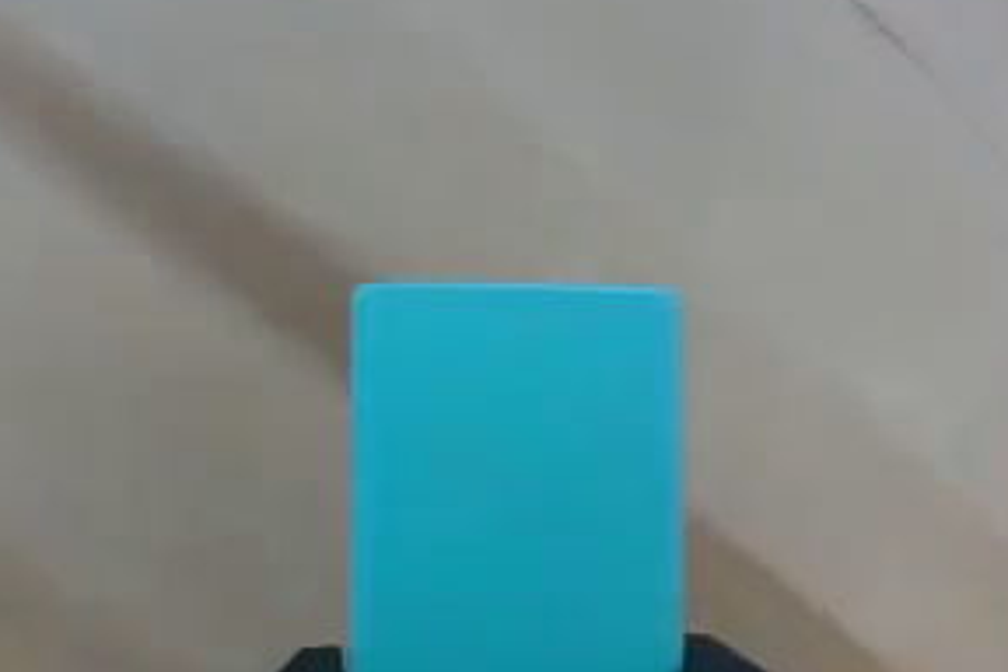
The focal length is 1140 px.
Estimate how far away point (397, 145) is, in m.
0.150
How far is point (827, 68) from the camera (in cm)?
16.2
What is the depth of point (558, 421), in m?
0.099
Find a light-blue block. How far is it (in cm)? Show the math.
Position in the image: (519, 376)
Opposite edges: (351, 630), (680, 630)
Span in the image = 680 − 351 = 329 px
True span ≈ 2.8 cm
Distance from the camera = focal length × true span ÷ span in the image = 1140 × 2.8 ÷ 329 = 9.7 cm
